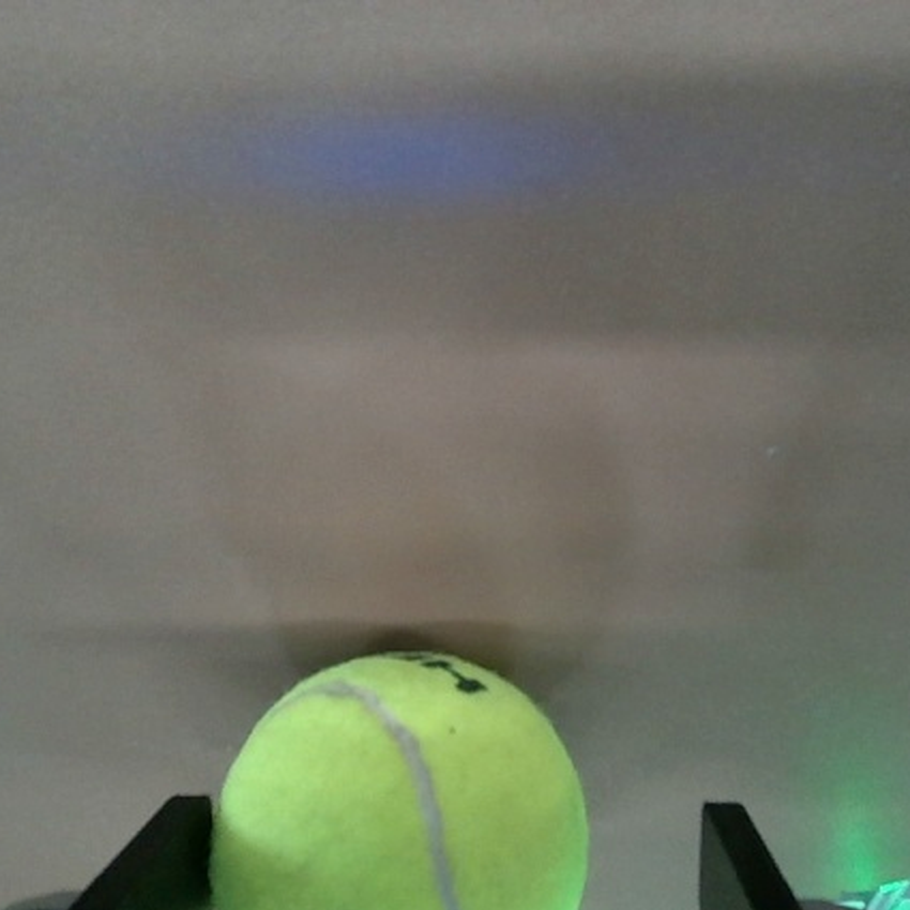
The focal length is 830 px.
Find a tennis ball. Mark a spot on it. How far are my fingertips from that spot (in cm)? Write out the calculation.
Where the fingertips would meet: at (464, 818), depth ~ 16.4 cm
Tennis ball: at (401, 836), depth ~ 12.6 cm
Forward = object depth - fingertip depth = 12.6 - 16.4 = -3.8 cm
Right of the fingertips ~ -0.7 cm
Down from the fingertips ~ -1.1 cm
Total distance = sqrt(forward**2 + right**2 + down**2) = sqrt((-3.8)**2 + (-0.7)**2 + (-1.1)**2) = 4.0 cm
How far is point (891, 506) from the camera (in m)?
0.132
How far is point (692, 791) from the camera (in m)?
0.180
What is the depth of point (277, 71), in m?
0.095
